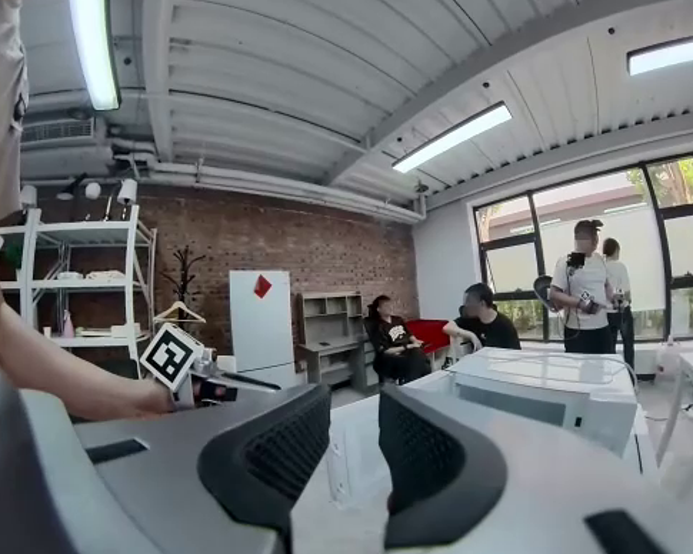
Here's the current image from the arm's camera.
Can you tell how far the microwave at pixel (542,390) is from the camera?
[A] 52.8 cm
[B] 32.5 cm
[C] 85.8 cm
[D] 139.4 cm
[B]
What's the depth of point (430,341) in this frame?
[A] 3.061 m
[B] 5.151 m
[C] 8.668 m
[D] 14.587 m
[A]
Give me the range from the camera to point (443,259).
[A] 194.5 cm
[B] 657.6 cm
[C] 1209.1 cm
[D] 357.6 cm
[D]
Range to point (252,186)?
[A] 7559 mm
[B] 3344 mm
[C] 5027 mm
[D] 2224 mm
[D]
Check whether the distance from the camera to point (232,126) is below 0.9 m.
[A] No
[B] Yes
[A]
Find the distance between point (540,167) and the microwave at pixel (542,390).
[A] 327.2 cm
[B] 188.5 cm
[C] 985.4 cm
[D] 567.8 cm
[A]
